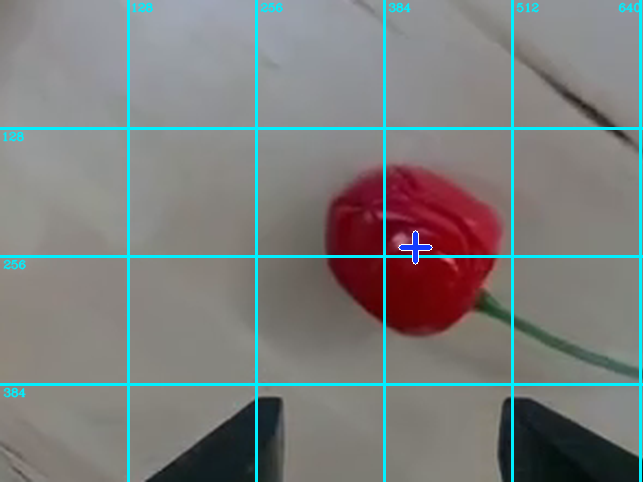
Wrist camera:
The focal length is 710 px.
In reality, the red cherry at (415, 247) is 25 mm wide.
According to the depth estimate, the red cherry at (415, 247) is 98 mm from the camera.
